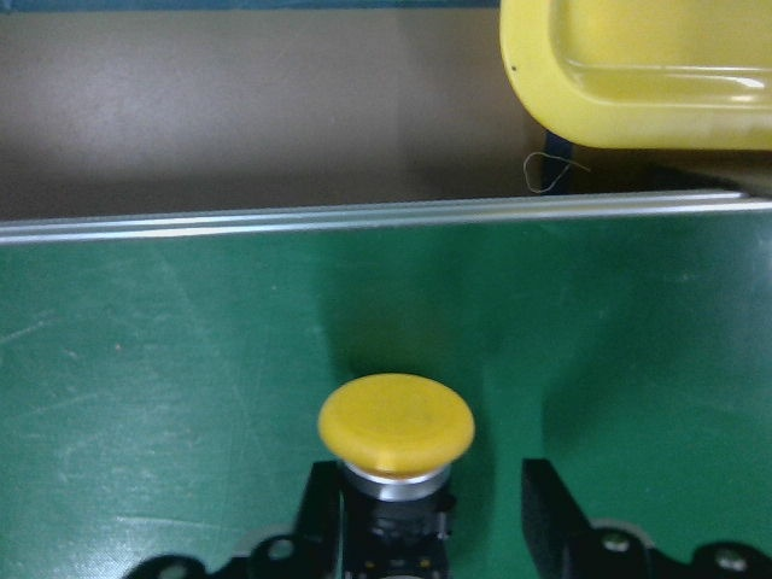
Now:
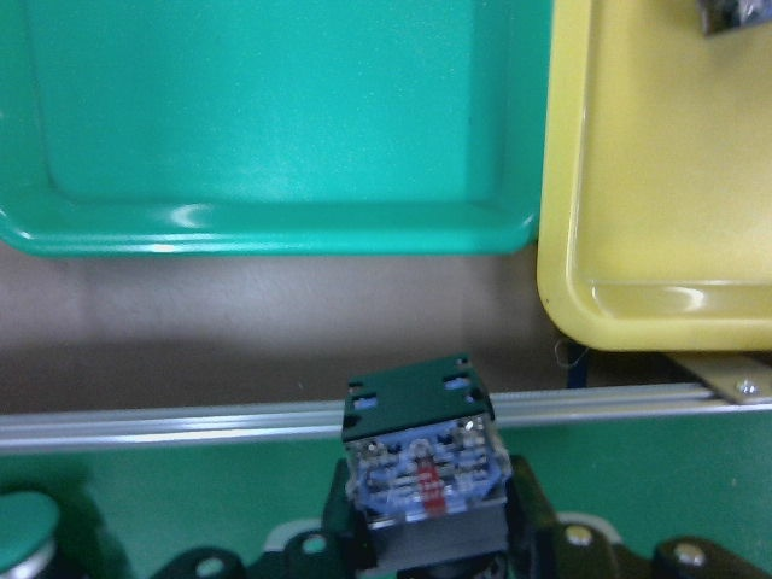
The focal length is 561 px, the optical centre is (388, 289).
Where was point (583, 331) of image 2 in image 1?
[566, 114]
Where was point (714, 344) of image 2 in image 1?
[744, 139]
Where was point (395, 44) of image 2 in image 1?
out of view
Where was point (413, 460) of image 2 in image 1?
moved
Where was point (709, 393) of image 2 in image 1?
[741, 194]
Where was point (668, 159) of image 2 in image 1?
out of view
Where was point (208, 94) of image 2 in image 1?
out of view
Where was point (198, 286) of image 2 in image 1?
[19, 67]
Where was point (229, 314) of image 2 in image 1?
[69, 110]
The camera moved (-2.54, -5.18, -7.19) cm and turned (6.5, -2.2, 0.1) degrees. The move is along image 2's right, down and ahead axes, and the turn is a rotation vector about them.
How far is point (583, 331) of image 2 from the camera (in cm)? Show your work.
Match in image 1: (566, 114)
Lens distortion: small
Without the rotation = (566, 114) rotated by (-6.5, 2.2, -0.1) degrees = (584, 180)
Disparity in y = 180 - 331 = -151 px
Pixels from centre = 180 - 289 = -109 px
Depth = (focal length * move down - pixels from centre * move ahead) / disparity = (561 * (-5.18) - (-109) * (-7.19)) / (-151) = (-2905.98 - 783.71) / (-151) = -3689.69 / (-151) = 24.4 cm
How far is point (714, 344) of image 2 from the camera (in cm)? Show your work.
Match in image 1: (744, 139)
Lens distortion: small
Without the rotation = (744, 139) rotated by (-6.5, 2.2, -0.1) degrees = (766, 202)
Disparity in y = 202 - 344 = -142 px
Pixels from centre = 202 - 289 = -87 px
Depth = (focal length * move down - pixels from centre * move ahead) / disparity = (561 * (-5.18) - (-87) * (-7.19)) / (-142) = (-2905.98 - 625.53) / (-142) = -3531.51 / (-142) = 24.9 cm
